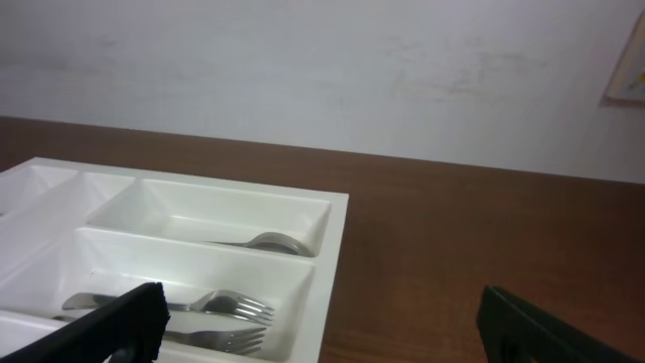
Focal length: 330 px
I need the actual distance from the point at [543, 17] to the point at [442, 173], not the on-screen one. Tell me briefly.
Looks like 10.8 inches.
Is the point at [543, 17] more than 30 inches from where the picture was taken?
Nope
Which of the point at [81, 321] or the point at [131, 201] is the shorter distance from the camera? Tell me briefly.
The point at [81, 321], by the look of it.
depth from camera for the point at [377, 74]
Tell me briefly.
Somewhere near 22.2 inches.
Give me the range from the camera to the point at [368, 129]. Answer in a sentence.
The point at [368, 129] sits about 23.9 inches away.
The point at [442, 173] farther than the point at [511, 340] by? Answer in a sentence.
The gap is 19.0 inches.
